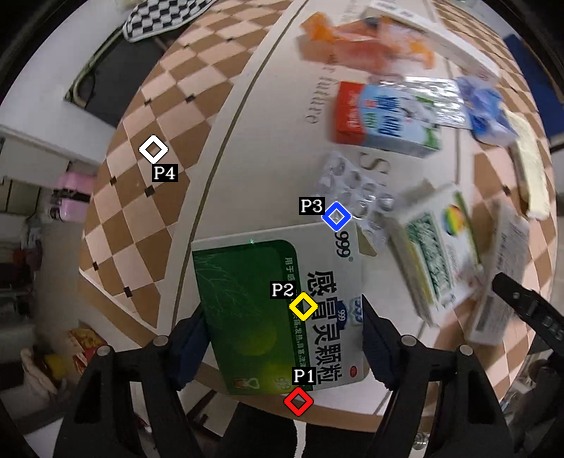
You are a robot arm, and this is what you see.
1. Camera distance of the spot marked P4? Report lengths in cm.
Around 18.2 cm
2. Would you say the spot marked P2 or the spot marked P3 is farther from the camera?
The spot marked P3
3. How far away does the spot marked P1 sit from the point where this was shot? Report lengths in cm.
Around 14.6 cm
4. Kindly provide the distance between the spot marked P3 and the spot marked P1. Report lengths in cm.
Around 15.7 cm
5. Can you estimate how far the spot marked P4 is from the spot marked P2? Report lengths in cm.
Around 21.2 cm
